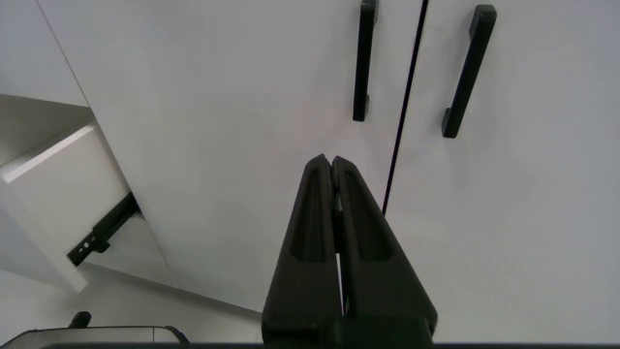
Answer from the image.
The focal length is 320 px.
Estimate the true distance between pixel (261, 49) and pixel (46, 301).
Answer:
0.792 meters
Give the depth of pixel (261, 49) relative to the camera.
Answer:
0.292 meters
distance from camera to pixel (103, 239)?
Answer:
0.474 meters
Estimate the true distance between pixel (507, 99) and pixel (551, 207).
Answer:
0.142 meters
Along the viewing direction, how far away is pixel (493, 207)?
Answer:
0.345 meters
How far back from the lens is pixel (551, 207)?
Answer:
0.326 meters
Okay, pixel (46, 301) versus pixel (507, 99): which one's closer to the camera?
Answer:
Pixel (507, 99)
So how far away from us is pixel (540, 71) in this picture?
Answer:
0.249 meters
